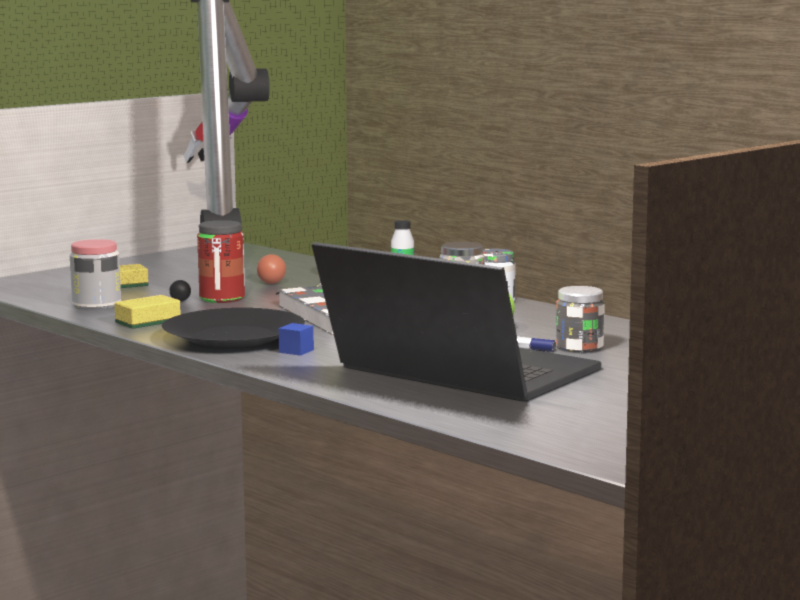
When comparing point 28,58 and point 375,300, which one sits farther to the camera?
point 28,58

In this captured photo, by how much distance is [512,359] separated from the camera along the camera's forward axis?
2159 millimetres

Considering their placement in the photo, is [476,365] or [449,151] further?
[449,151]

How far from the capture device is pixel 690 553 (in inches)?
75.09

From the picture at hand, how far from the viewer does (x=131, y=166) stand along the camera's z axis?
3.242 meters

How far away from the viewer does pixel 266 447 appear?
486.6 cm

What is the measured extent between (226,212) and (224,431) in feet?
2.518

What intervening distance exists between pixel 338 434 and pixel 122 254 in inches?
73.03

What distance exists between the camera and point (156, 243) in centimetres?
331.6

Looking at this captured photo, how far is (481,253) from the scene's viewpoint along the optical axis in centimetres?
271.3

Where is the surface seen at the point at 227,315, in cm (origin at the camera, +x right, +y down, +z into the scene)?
(-29.6, 2.7, 265.6)

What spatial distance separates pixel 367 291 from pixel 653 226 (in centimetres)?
61.3

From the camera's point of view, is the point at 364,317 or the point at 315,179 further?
the point at 315,179

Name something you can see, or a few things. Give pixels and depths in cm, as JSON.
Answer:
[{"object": "battery", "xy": [537, 344], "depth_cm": 246.6}]

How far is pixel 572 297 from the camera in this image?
243.9cm

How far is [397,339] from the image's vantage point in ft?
7.463

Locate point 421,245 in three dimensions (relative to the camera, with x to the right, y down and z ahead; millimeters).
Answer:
(92, -233, 6613)

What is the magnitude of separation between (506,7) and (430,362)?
12.982 feet
